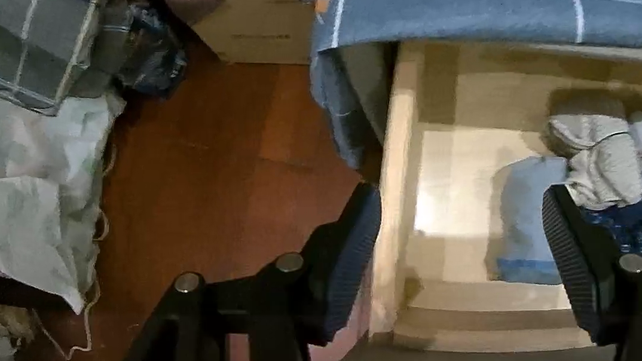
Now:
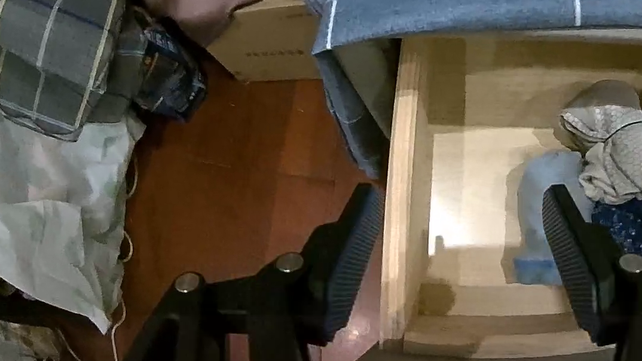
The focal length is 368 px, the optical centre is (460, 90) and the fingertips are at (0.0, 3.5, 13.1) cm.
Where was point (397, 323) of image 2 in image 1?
[385, 316]
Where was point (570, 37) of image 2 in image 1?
[569, 52]
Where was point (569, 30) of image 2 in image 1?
[570, 46]
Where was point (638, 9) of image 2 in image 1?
[636, 30]
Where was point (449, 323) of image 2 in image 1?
[435, 317]
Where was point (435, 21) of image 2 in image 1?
[443, 29]
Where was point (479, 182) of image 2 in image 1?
[466, 181]
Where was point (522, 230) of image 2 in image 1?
[505, 229]
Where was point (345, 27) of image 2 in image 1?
[352, 27]
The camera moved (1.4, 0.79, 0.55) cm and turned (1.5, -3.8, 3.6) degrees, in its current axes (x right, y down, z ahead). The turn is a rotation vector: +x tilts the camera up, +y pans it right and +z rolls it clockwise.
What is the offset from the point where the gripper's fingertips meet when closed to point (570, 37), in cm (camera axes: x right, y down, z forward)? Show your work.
In image 1: (569, 52)
Lens distortion: small
Corrected for the turn = (569, 52) rotated by (-1.5, 3.8, -3.6) degrees = (593, 53)
Disparity in x = 593 - 570 = 23 px
Pixels from centre = 593 - 460 = 133 px
Depth = (focal length * move right - pixels from centre * move ahead) / disparity = (368 * 1.4 - 133 * 0.55) / 23 = (515.2 - 73.15) / 23 = 442.05 / 23 = 19.2 cm
Right of the camera: about 5.9 cm
Down from the camera: about -2.9 cm
From the fingertips = (right, down, depth) - fingertips = (5.9, -2.9, 19.2) - (0.0, 3.5, 13.1) = (5.9, -6.4, 6.1) cm
Is that point where the fingertips would close? no
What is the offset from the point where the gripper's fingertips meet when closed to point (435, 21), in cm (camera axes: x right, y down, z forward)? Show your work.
In image 1: (443, 29)
Lens distortion: small
Corrected for the turn = (443, 29) rotated by (-1.5, 3.8, -3.6) degrees = (464, 39)
Disparity in x = 464 - 435 = 29 px
Pixels from centre = 464 - 460 = 4 px
Depth = (focal length * move right - pixels from centre * move ahead) / disparity = (368 * 1.4 - 4 * 0.55) / 29 = (515.2 - 2.2) / 29 = 513 / 29 = 17.7 cm
Right of the camera = (x - centre x) * depth / focal length = (435 - 460) * 17.7 / 368 = -1.2 cm
Down from the camera = (y - centre y) * depth / focal length = (21 - 90) * 17.7 / 368 = -3.3 cm
From the fingertips = (right, down, depth) - fingertips = (-1.2, -3.3, 17.7) - (0.0, 3.5, 13.1) = (-1.2, -6.8, 4.6) cm
Is that point where the fingertips would close? no
